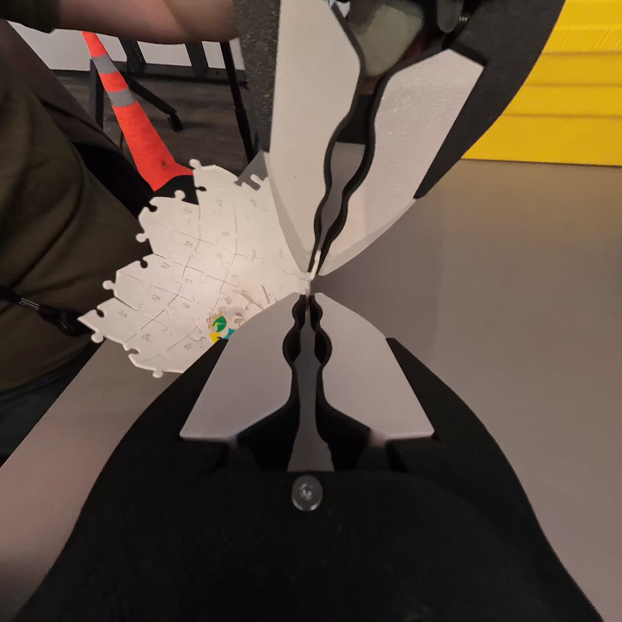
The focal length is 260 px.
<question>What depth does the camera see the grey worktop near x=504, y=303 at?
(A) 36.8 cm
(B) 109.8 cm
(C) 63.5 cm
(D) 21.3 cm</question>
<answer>(D)</answer>
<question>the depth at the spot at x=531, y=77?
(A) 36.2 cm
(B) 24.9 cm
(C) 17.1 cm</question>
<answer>(B)</answer>
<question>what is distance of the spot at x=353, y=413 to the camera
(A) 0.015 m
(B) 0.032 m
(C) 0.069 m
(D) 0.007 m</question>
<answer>(C)</answer>
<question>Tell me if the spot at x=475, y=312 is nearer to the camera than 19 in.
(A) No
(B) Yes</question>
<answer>(B)</answer>
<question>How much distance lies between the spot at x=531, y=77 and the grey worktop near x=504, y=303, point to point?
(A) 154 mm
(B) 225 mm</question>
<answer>(B)</answer>
